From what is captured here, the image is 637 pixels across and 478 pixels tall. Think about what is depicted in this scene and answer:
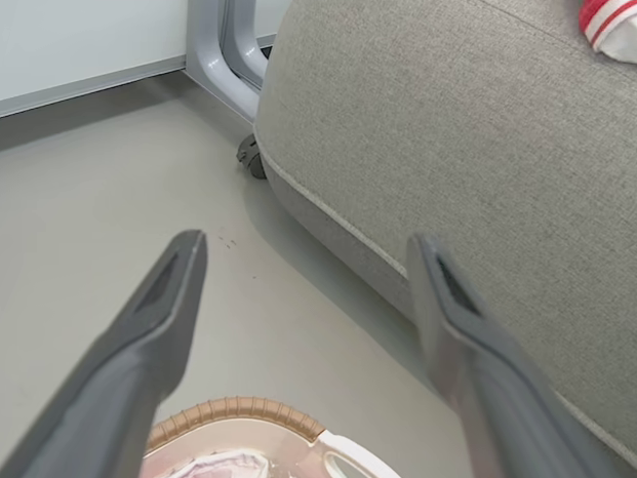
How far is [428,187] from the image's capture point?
0.381 metres

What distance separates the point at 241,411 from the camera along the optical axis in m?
0.287

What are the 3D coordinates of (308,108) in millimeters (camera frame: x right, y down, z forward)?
(-8, -114, 430)

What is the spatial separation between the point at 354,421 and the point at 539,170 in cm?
27.2

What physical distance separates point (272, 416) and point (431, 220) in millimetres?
193

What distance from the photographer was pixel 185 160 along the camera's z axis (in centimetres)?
63.7

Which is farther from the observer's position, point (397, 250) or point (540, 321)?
point (397, 250)

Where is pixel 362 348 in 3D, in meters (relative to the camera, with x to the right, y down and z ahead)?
(0.045, 0.111, 0.518)

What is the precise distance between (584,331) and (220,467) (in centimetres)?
25.6

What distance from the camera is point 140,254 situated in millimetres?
522

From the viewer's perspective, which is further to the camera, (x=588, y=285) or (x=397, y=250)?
(x=397, y=250)

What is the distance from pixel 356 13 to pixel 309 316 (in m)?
0.296

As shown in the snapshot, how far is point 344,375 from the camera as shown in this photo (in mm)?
492

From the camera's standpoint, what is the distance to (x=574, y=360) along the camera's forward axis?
1.196 feet

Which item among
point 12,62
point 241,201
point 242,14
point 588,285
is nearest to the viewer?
point 588,285

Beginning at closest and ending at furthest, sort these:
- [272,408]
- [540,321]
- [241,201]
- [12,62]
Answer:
[272,408] → [540,321] → [12,62] → [241,201]

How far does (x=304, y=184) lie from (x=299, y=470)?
0.837 feet

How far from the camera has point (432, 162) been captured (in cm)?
37.0

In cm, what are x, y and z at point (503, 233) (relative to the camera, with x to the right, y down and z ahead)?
(12.9, -0.4, 35.7)

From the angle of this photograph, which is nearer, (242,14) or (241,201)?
(241,201)

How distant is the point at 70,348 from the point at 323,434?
0.268 m

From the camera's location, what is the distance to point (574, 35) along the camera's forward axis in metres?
0.316

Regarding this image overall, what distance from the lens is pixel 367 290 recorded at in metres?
0.570
